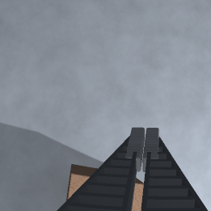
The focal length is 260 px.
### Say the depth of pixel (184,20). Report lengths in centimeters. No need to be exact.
37

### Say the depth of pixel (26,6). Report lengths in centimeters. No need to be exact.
34

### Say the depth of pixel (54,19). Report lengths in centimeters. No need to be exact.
35

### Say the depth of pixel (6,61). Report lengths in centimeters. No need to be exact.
33

